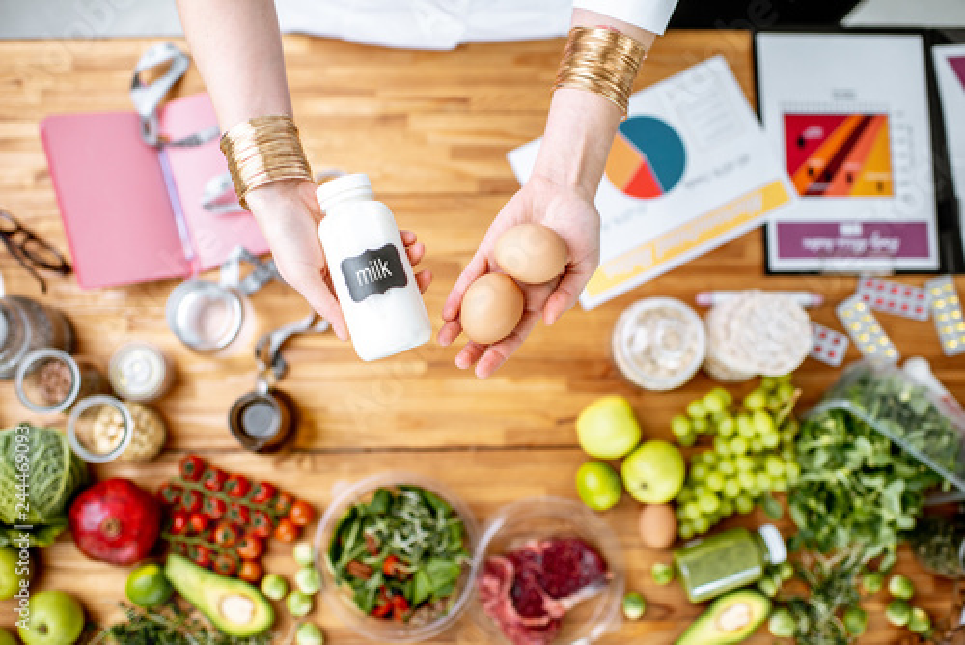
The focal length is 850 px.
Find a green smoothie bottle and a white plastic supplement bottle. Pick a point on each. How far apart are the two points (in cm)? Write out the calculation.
Green smoothie bottle: at (728, 560), depth ≈ 80.7 cm
White plastic supplement bottle: at (371, 271), depth ≈ 64.0 cm
Difference across the image ≈ 41.5 cm
Depth difference = 80.7 − 64.0 = 16.7 cm
Distance = √(difference across the image² + depth difference²) = √(41.5² + 16.7²) = 44.7 cm
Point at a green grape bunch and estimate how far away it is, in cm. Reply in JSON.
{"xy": [736, 452], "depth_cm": 81.4}
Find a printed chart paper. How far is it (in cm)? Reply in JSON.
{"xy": [678, 178], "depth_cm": 89.7}
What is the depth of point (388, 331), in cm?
64.6
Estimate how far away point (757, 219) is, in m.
0.894
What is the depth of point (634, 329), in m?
0.839
